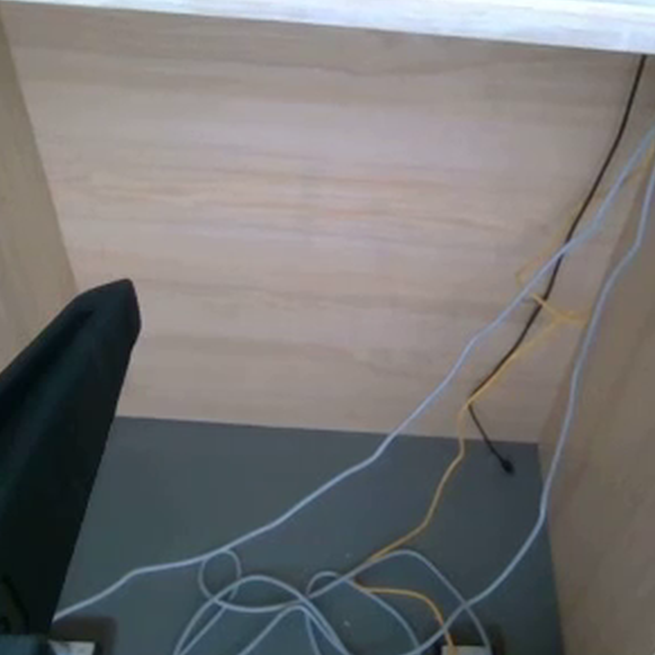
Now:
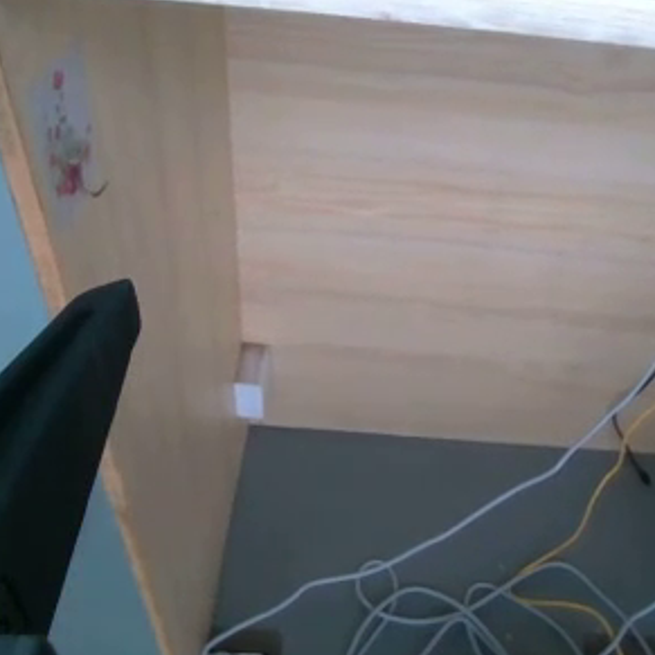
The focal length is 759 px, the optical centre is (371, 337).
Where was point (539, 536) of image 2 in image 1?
[390, 525]
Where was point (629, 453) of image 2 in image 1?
[487, 441]
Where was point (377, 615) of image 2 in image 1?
[214, 603]
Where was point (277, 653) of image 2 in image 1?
[110, 642]
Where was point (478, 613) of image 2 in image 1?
[316, 601]
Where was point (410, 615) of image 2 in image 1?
[248, 603]
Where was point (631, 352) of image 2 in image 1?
[474, 339]
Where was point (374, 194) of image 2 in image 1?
[183, 181]
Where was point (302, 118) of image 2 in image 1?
[95, 105]
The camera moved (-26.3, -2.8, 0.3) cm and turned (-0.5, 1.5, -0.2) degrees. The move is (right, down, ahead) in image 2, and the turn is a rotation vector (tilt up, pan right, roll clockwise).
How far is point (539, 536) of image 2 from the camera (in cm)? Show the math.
In image 1: (390, 525)
Lens distortion: small
Without the rotation = (390, 525) rotated by (0.5, -1.5, 0.2) degrees = (369, 518)
Parallax in x = 369 - 539 = -170 px
Pixels from centre = 369 - 371 = -2 px
Depth = (focal length × move right - pixels from centre × move ahead) / parallax = (759 × (-26.3) - (-2) × 0.3) / (-170) = (-19961.7 - (-0.6)) / (-170) = -19961.1 / (-170) = 117.4 cm
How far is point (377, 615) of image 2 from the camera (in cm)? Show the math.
In image 1: (214, 603)
Lens distortion: small
Without the rotation = (214, 603) rotated by (0.5, -1.5, 0.2) degrees = (193, 597)
Parallax in x = 193 - 377 = -184 px
Pixels from centre = 193 - 371 = -178 px
Depth = (focal length × move right - pixels from centre × move ahead) / parallax = (759 × (-26.3) - (-178) × 0.3) / (-184) = (-19961.7 - (-53.4)) / (-184) = -19908.3 / (-184) = 108.2 cm
